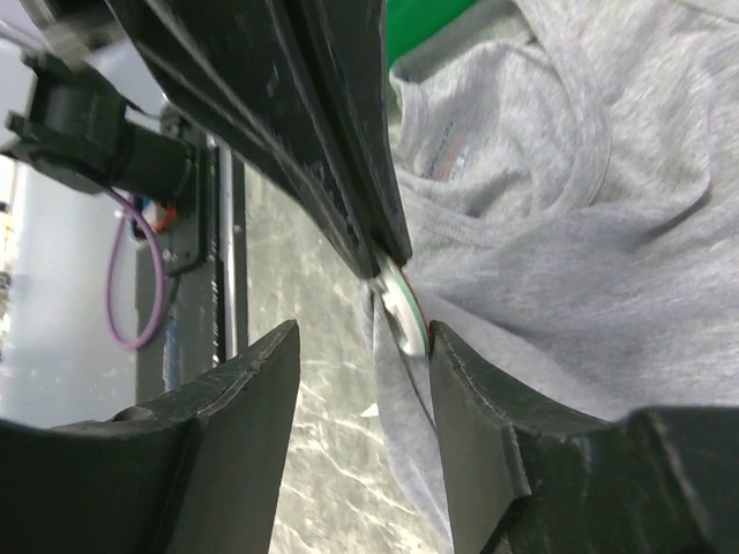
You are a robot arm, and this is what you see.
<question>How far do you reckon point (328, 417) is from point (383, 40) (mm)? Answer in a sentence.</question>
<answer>I'd say 252 mm.</answer>
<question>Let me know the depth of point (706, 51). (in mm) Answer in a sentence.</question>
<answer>I'd say 205 mm.</answer>
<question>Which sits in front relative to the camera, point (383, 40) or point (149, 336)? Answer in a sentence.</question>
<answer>Pretty sure it's point (383, 40).</answer>
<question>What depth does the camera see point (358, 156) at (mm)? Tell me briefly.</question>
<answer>Roughly 101 mm.</answer>
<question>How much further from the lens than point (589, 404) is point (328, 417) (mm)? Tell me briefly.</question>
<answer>By about 111 mm.</answer>
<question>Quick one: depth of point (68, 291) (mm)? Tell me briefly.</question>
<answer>Roughly 564 mm from the viewpoint.</answer>
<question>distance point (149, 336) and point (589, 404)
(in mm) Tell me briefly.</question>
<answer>Somewhere around 385 mm.</answer>
